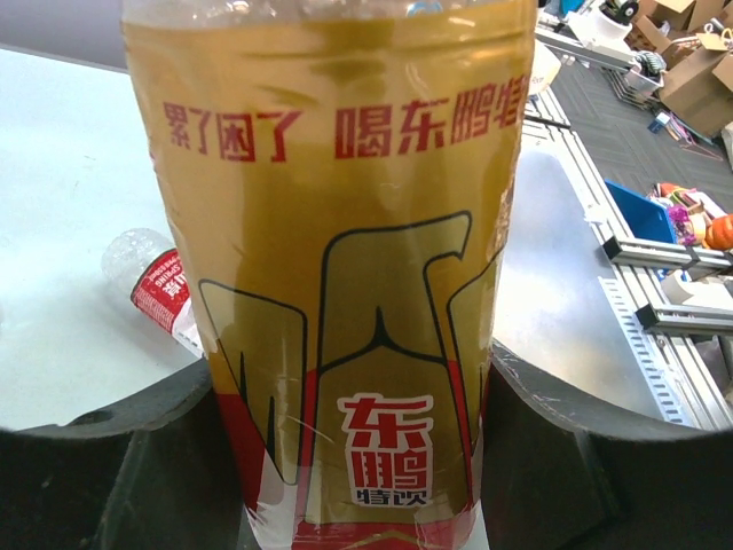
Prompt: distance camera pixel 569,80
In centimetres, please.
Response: 314.3

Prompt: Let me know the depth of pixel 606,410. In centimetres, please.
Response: 7.8

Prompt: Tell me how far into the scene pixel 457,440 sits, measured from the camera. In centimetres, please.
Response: 9.0

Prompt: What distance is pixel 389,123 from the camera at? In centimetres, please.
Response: 5.8

